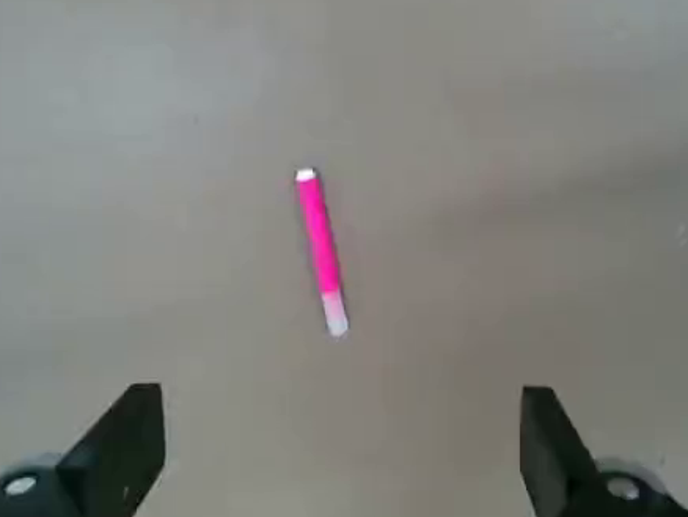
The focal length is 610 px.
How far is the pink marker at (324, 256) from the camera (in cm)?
48.5
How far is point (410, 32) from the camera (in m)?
0.453
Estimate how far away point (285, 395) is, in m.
0.505
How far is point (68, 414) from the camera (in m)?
0.510
